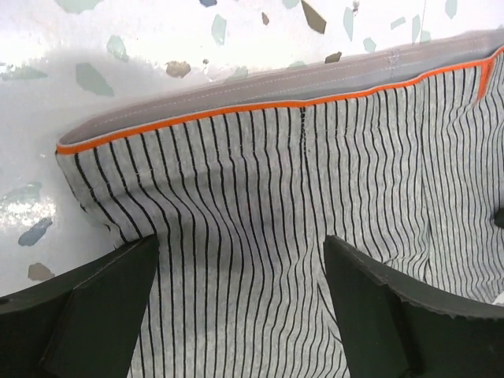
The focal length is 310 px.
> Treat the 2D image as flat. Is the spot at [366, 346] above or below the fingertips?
Below.
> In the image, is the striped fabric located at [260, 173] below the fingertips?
No.
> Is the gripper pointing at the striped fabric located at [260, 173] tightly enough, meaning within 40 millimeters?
Yes.
